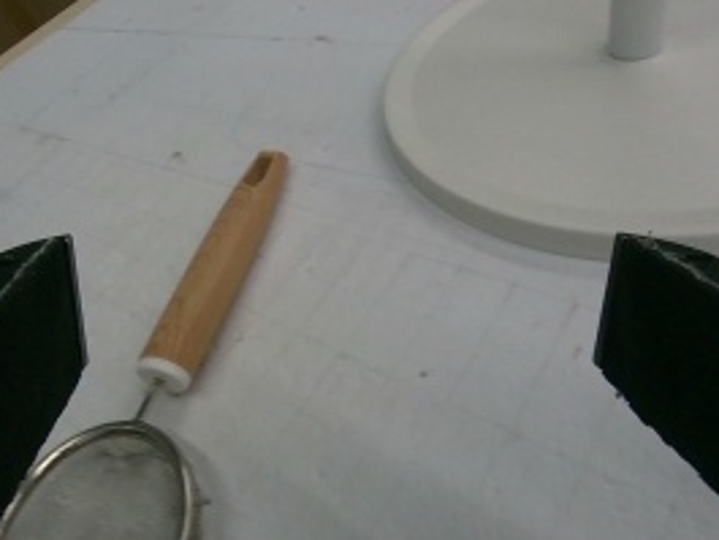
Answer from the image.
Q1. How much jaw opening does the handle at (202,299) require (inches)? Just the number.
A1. 0.8

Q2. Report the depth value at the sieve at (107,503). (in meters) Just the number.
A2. 0.187

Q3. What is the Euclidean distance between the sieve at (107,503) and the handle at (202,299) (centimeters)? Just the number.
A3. 7.3

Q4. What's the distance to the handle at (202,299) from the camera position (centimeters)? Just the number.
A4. 21.4

